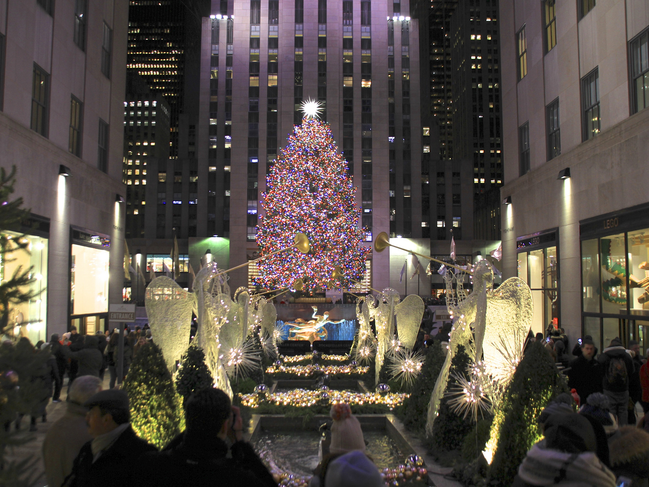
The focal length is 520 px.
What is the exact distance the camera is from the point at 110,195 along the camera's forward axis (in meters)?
24.8

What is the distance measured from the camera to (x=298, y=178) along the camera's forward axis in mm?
37602

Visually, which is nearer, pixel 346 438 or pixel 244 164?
pixel 346 438

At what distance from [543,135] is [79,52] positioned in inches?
799

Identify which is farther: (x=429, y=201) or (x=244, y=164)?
(x=429, y=201)

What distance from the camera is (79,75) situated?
862 inches

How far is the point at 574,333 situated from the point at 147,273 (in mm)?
52521

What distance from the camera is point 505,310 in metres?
8.19

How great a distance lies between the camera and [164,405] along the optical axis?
723 cm

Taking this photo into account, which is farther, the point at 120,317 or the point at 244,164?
the point at 244,164

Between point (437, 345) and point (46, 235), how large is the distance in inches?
572

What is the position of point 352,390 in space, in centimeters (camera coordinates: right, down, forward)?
(87, 456, 1625)

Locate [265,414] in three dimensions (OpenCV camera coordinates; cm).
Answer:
(-136, 390, 1196)

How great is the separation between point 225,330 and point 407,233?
50.1 meters

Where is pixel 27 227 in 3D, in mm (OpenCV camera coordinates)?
(-9347, -489, 16371)

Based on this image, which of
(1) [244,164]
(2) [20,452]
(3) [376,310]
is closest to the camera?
(2) [20,452]

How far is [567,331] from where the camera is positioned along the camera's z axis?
2085 centimetres

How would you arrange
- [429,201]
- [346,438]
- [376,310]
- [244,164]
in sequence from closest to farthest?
[346,438]
[376,310]
[244,164]
[429,201]

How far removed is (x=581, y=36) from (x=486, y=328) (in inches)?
648

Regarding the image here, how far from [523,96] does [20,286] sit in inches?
1047

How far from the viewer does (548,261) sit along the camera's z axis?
2289cm

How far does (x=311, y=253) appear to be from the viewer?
118 feet

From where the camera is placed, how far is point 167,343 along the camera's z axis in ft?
27.5
